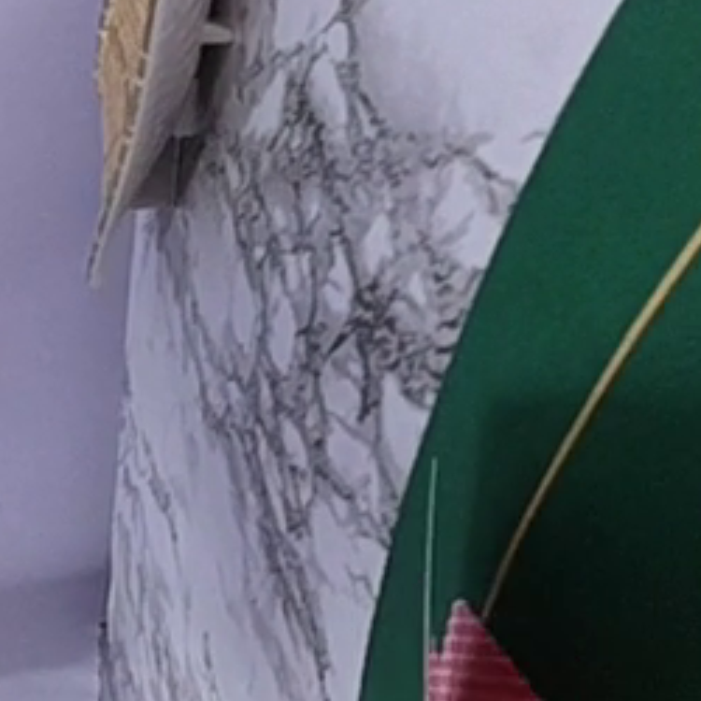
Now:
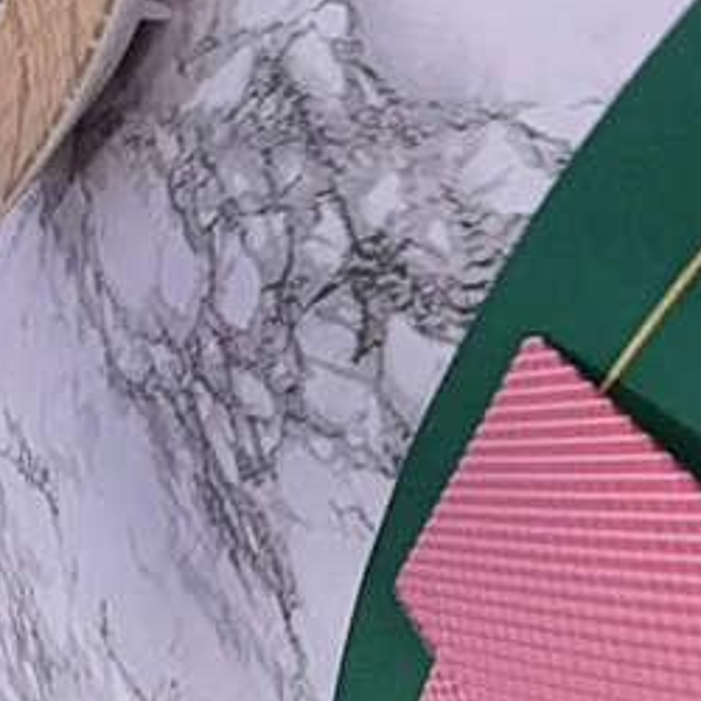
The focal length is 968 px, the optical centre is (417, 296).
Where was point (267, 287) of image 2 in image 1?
[299, 331]
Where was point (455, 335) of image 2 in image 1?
[429, 402]
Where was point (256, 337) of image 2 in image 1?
[293, 384]
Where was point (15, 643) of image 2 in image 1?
[155, 660]
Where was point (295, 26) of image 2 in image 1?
[313, 48]
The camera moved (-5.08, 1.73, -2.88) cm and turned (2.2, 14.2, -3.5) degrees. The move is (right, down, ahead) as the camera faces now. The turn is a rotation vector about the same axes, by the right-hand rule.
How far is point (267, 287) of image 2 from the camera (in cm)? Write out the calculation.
Same point in image 1: (299, 331)
Lens distortion: small
With the camera's turn undone = (299, 331) rotated by (-2.2, -14.2, 3.5) degrees = (39, 356)
Parallax in x = 39 - 267 = -228 px
Pixels from centre = 39 - 417 = -378 px
Depth = (focal length · move right - pixels from centre · move ahead) / parallax = (968 · (-5.08) - (-378) · (-2.88)) / (-228) = (-4917.44 - 1088.64) / (-228) = -6006.08 / (-228) = 26.3 cm
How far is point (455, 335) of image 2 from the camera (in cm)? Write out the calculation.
Same point in image 1: (429, 402)
Lens distortion: small
With the camera's turn undone = (429, 402) rotated by (-2.2, -14.2, 3.5) degrees = (176, 437)
Parallax in x = 176 - 455 = -279 px
Pixels from centre = 176 - 417 = -241 px
Depth = (focal length · move right - pixels from centre · move ahead) / parallax = (968 · (-5.08) - (-241) · (-2.88)) / (-279) = (-4917.44 - 694.08) / (-279) = -5611.52 / (-279) = 20.1 cm
